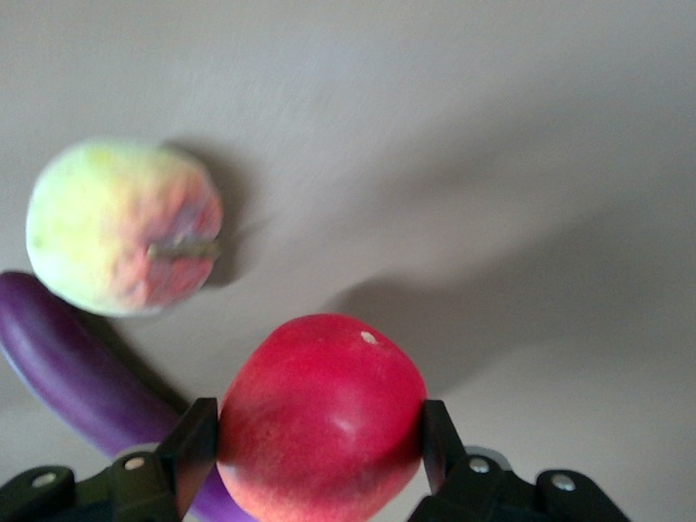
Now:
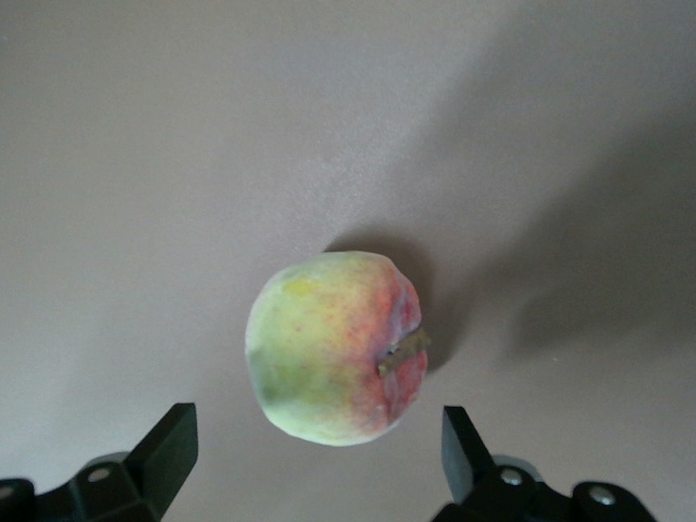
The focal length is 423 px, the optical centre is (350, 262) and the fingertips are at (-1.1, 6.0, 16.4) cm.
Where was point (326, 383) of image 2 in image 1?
[94, 247]
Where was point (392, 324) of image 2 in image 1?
[178, 222]
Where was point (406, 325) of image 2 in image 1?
[197, 231]
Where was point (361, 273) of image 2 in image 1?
[164, 166]
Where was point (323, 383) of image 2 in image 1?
[92, 246]
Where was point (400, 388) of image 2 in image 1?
[170, 279]
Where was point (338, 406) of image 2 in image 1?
[100, 271]
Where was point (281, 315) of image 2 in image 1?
[72, 174]
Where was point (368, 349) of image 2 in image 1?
[144, 232]
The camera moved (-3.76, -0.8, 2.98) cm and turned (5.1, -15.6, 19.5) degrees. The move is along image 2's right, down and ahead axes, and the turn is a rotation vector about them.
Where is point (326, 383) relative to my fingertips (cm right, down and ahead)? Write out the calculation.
Match in image 1: (94, 247)
Lens distortion: small
With the camera's turn undone = (94, 247) rotated by (-5.1, 15.6, -19.5) degrees = (243, 343)
Shift in x = 243 - 326 = -83 px
Pixels from centre = 243 - 350 = -107 px
Depth = (focal length · move right - pixels from centre · move ahead) / shift = (423 · (-3.76) - (-107) · 2.98) / (-83) = (-1590.48 - (-318.86)) / (-83) = -1271.62 / (-83) = 15.3 cm
Right of the camera = (x - centre x) · depth / focal length = (326 - 350) · 15.3 / 423 = -0.9 cm
Down from the camera = (y - centre y) · depth / focal length = (383 - 262) · 15.3 / 423 = 4.4 cm
Offset = (right, down, depth) - fingertips = (-0.9, 4.4, 15.3) - (-1.1, 6.0, 16.4) = (0.2, -1.6, -1.1) cm
Between the fingers? maybe
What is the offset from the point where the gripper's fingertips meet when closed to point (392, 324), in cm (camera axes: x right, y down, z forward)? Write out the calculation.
Match in image 1: (178, 222)
Lens distortion: small
With the camera's turn undone = (178, 222) rotated by (-5.1, 15.6, -19.5) degrees = (303, 298)
Shift in x = 303 - 392 = -89 px
Pixels from centre = 303 - 350 = -47 px
Depth = (focal length · move right - pixels from centre · move ahead) / shift = (423 · (-3.76) - (-47) · 2.98) / (-89) = (-1590.48 - (-140.06)) / (-89) = -1450.42 / (-89) = 16.3 cm
Right of the camera = (x - centre x) · depth / focal length = (392 - 350) · 16.3 / 423 = 1.6 cm
Down from the camera = (y - centre y) · depth / focal length = (324 - 262) · 16.3 / 423 = 2.4 cm
Offset = (right, down, depth) - fingertips = (1.6, 2.4, 16.3) - (-1.1, 6.0, 16.4) = (2.7, -3.6, -0.1) cm
Between the fingers? no
